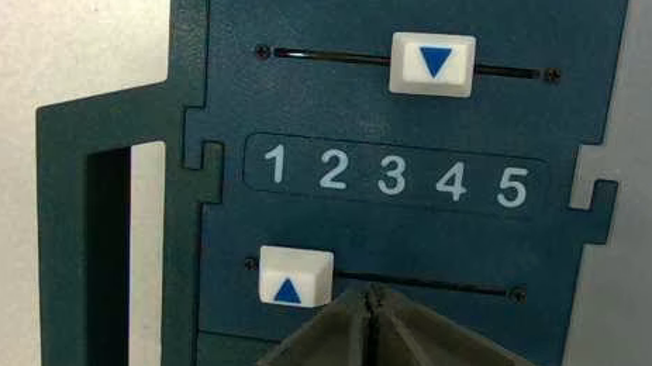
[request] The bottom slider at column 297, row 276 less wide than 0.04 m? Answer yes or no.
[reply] Yes
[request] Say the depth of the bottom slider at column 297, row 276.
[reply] In camera coordinates, the bottom slider at column 297, row 276 has a depth of 0.149 m.
